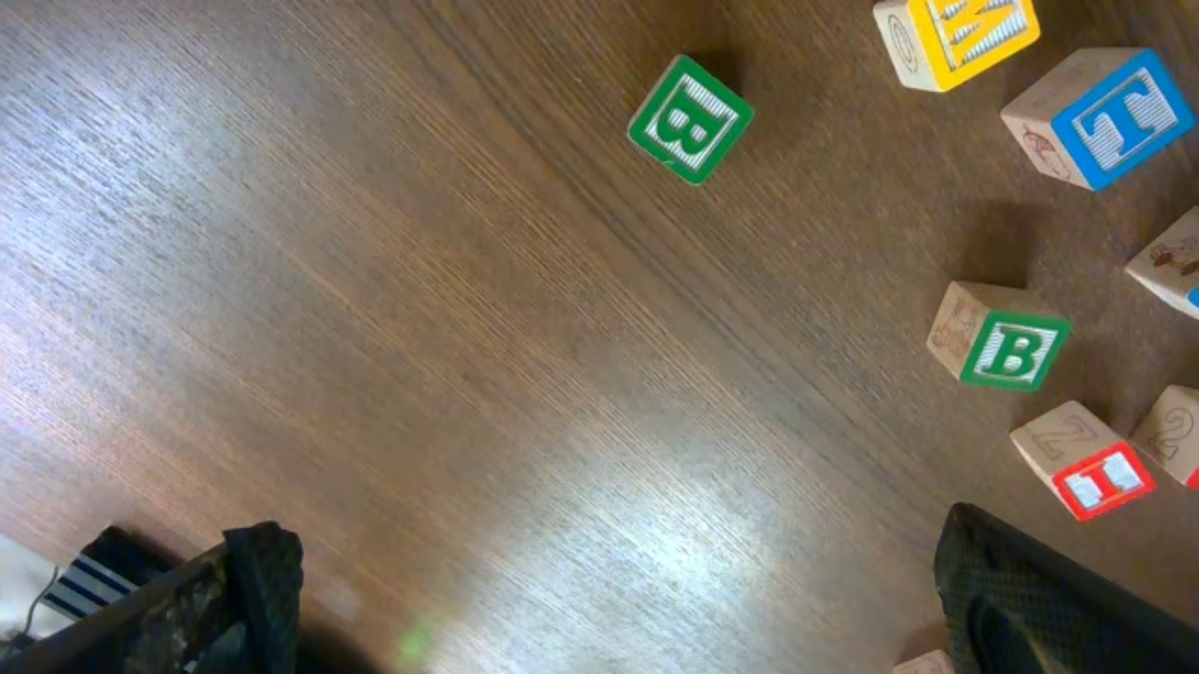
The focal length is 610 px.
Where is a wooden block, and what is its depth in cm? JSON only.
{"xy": [1100, 113], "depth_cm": 18.1}
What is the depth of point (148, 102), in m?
0.233
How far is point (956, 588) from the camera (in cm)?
8.5
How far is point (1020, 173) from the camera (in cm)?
21.9
